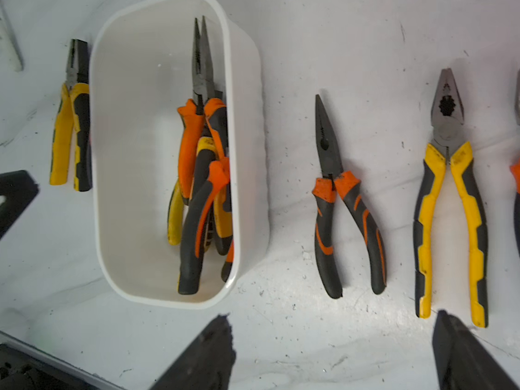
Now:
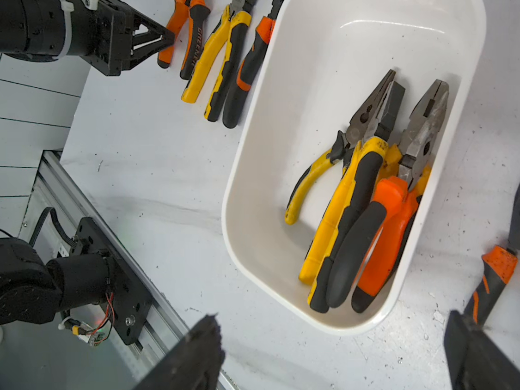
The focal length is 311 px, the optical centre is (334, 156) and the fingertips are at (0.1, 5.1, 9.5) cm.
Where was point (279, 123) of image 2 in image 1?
[133, 161]
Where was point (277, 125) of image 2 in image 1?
[130, 164]
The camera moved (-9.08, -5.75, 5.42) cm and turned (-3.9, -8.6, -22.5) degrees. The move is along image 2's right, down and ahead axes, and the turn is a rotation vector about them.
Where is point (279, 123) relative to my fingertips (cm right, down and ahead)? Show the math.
Match in image 1: (133, 161)
Lens distortion: small
Without the rotation = (133, 161) rotated by (3.9, 8.6, 22.5) degrees = (207, 77)
Shift in x = 207 - 279 = -72 px
Pixels from centre = 207 - 334 = -127 px
Depth = (focal length × move right - pixels from centre × move ahead) / shift = (311 × (-9.08) - (-127) × 5.42) / (-72) = (-2823.88 - (-688.34)) / (-72) = -2135.54 / (-72) = 29.7 cm
Right of the camera = (x - centre x) × depth / focal length = (279 - 334) × 29.7 / 311 = -5.3 cm
Down from the camera = (y - centre y) × depth / focal length = (123 - 156) × 29.7 / 311 = -3.2 cm
From the fingertips = (right, down, depth) - fingertips = (-5.3, -3.2, 29.7) - (0.1, 5.1, 9.5) = (-5.4, -8.3, 20.2) cm
Between the fingers? no
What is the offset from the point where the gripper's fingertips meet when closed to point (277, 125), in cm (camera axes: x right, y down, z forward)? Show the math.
Match in image 1: (130, 164)
Lens distortion: small
Without the rotation = (130, 164) rotated by (3.9, 8.6, 22.5) degrees = (204, 79)
Shift in x = 204 - 277 = -73 px
Pixels from centre = 204 - 334 = -130 px
Depth = (focal length × move right - pixels from centre × move ahead) / shift = (311 × (-9.08) - (-130) × 5.42) / (-73) = (-2823.88 - (-704.6)) / (-73) = -2119.28 / (-73) = 29.0 cm
Right of the camera ≈ -5.4 cm
Down from the camera ≈ -2.7 cm
From the fingertips = (right, down, depth) - fingertips = (-5.4, -2.7, 29.0) - (0.1, 5.1, 9.5) = (-5.5, -7.8, 19.5) cm
Between the fingers? no
